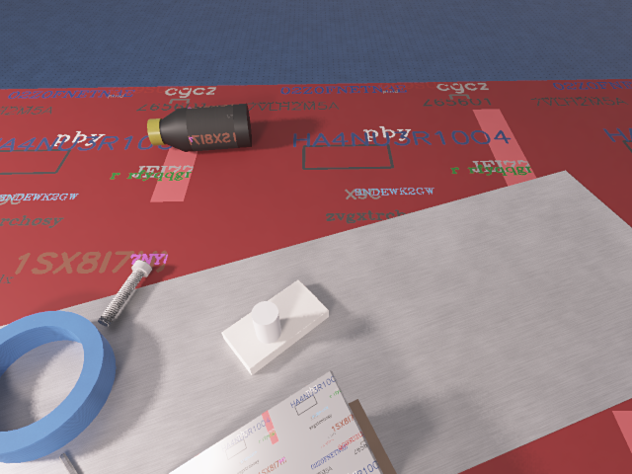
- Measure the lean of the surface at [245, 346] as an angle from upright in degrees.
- 90 deg.
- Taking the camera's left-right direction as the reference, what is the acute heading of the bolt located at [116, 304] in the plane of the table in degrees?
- 73 deg.
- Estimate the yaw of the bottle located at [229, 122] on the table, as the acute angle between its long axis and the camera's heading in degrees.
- 85 deg.
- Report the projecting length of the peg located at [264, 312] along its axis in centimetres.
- 2.9 cm.
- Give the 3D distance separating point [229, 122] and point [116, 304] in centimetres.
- 22.8 cm.
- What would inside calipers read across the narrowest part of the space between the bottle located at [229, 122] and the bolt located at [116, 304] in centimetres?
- 15.7 cm.
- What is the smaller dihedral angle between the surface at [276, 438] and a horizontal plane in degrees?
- 23 deg.
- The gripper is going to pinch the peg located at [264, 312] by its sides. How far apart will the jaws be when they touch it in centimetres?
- 2.0 cm.
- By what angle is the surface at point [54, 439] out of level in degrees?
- 90 deg.
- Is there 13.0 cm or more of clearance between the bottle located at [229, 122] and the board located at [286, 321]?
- Yes.
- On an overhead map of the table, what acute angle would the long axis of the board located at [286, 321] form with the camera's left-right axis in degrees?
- 40 deg.
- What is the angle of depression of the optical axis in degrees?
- 49 deg.
